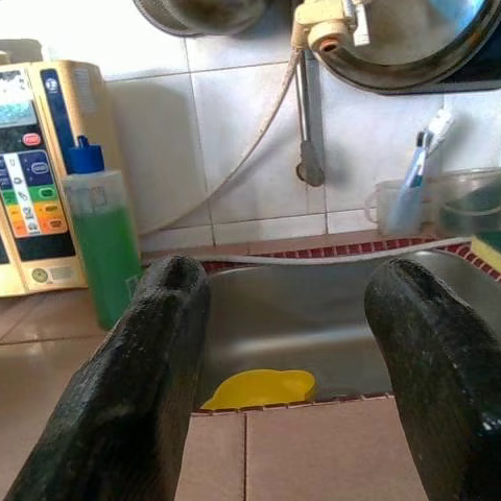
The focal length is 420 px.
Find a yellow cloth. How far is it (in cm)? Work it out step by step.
Pixel: (260, 389)
Endpoints: (213, 393), (316, 383)
Size in the image = √((316 − 213)² + (393 − 383)²) = 103 px
Physical size ≈ 12.4 cm
Depth = focal length × physical size / size in the image = 420 × 12.4 / 103 = 50.6 cm
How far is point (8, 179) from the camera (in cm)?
47.9
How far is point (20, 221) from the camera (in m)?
0.495
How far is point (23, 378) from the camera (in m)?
0.395
